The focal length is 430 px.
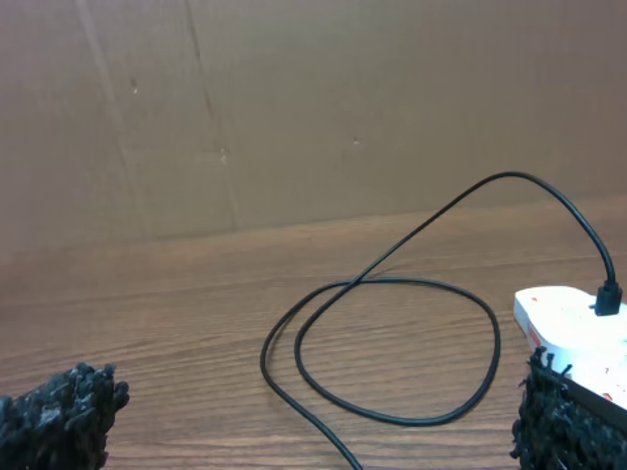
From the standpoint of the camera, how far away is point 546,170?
22.85 inches

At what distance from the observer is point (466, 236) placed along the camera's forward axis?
1.711 feet

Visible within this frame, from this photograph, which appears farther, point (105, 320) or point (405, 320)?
point (105, 320)

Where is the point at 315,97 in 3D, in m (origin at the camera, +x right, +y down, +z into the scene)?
(0.003, -0.183, 0.563)

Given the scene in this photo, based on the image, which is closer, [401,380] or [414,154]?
[401,380]

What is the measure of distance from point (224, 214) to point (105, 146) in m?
0.20

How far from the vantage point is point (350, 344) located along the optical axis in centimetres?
37.9

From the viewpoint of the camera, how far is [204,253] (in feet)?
1.95

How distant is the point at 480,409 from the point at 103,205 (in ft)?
1.94

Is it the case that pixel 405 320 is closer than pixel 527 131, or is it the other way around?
pixel 405 320

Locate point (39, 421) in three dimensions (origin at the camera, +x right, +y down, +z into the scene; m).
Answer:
(-0.046, 0.031, 0.071)

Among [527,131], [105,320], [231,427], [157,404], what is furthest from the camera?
[527,131]

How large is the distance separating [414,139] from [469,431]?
0.40 meters

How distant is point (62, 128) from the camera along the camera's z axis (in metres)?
0.61

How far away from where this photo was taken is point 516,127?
0.56m

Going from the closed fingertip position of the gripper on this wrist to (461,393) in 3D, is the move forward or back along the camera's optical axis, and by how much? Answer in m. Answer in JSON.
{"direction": "forward", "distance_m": 0.216}

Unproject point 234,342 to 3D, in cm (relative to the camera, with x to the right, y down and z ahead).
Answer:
(-7.5, 10.3, 40.7)

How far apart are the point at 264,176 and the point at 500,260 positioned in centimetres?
33.6

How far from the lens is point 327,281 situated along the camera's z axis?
48.1cm

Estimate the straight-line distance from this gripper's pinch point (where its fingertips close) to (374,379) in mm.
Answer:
261

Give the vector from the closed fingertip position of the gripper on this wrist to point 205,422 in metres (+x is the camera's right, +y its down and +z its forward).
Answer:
(-0.084, 0.109, 0.231)

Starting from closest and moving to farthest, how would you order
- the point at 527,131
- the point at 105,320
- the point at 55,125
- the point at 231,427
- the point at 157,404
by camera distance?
the point at 231,427, the point at 157,404, the point at 105,320, the point at 527,131, the point at 55,125

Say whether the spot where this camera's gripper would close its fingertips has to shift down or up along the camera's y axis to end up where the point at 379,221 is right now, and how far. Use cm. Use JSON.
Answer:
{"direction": "up", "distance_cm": 5.4}

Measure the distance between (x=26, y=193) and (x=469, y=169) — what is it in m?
0.67

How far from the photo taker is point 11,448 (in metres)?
0.07

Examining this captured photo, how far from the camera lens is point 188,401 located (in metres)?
0.35

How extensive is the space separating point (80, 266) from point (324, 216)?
1.190 ft
